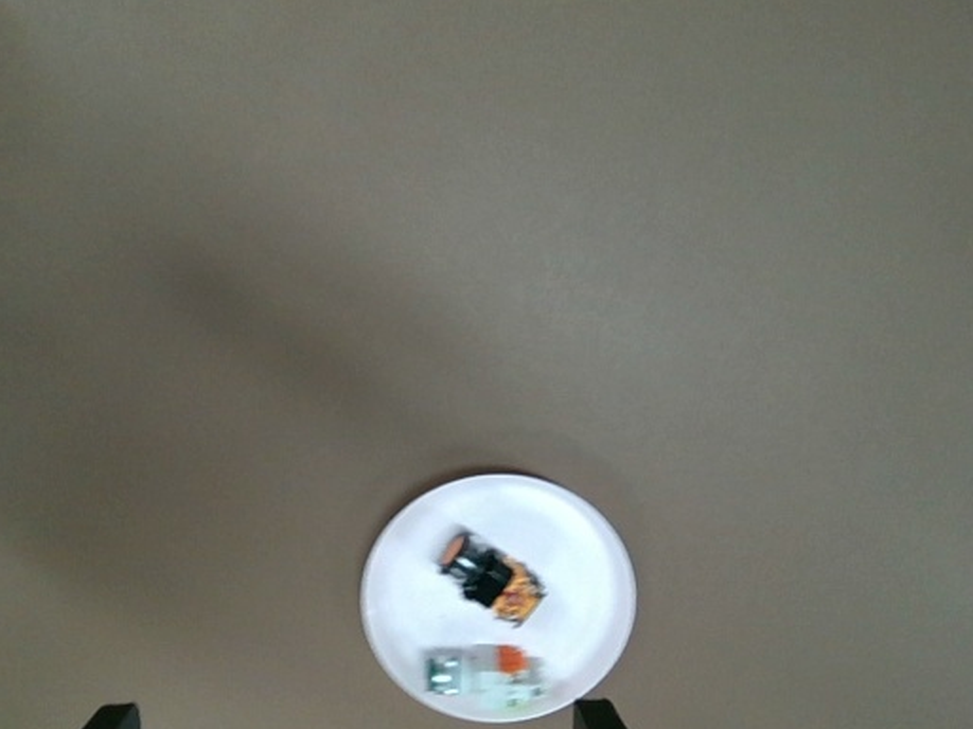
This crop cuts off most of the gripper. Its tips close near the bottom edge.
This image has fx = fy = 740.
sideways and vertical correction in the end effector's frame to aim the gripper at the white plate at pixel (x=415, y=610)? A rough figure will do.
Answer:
right 2 centimetres, then down 10 centimetres
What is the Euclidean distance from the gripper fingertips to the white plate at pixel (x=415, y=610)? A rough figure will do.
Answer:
approximately 36 centimetres
